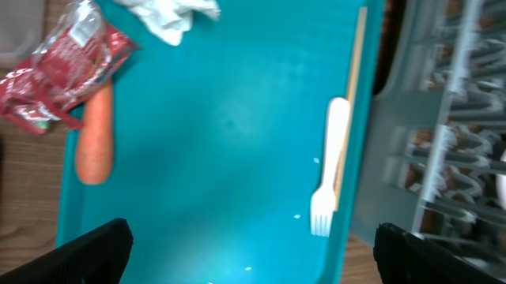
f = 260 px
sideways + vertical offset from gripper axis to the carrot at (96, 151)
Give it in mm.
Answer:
145 mm to the left and 38 mm down.
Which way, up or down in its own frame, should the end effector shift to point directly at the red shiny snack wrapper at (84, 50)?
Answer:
Up.
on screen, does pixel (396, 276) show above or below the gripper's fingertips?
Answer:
Below.
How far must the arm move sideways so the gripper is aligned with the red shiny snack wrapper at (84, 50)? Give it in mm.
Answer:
141 mm to the left.
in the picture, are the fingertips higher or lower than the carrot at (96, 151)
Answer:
Lower.
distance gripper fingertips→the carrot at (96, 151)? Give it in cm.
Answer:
Around 20.3 cm.
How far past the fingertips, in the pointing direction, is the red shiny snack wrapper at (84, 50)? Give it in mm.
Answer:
Around 154 mm.
